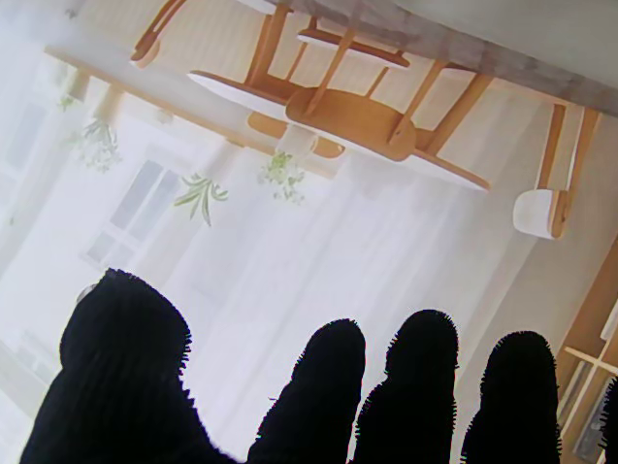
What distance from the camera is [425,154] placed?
0.557 meters

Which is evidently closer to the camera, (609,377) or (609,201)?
(609,377)

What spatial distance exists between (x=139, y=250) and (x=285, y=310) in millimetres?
218

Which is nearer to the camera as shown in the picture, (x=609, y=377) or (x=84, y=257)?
(x=609, y=377)

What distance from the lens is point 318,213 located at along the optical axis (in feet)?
1.915

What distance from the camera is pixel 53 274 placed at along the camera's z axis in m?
0.721

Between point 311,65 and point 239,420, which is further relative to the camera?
point 311,65

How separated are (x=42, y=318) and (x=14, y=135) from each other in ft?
0.892

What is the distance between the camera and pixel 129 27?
2.498 ft

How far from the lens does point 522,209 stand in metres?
0.501

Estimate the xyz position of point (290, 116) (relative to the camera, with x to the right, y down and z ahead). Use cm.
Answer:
(-1.9, -13.4, 64.4)

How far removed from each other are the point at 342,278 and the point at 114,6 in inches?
20.05

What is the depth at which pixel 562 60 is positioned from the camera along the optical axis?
1.022ft

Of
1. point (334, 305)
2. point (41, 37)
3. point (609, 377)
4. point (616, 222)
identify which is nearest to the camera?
point (609, 377)

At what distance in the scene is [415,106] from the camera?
0.583 metres

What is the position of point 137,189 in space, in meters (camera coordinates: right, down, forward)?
(-0.212, -0.051, 0.708)

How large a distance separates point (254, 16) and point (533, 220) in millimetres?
437

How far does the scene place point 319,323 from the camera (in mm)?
541

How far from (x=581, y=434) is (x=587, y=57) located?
12.04 inches

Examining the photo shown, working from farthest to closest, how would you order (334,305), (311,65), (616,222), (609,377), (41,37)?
(41,37) → (311,65) → (334,305) → (616,222) → (609,377)

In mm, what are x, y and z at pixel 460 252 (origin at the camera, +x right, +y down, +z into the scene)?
(150, 21, 508)

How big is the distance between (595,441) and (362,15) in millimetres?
467

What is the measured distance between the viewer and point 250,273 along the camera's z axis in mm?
593
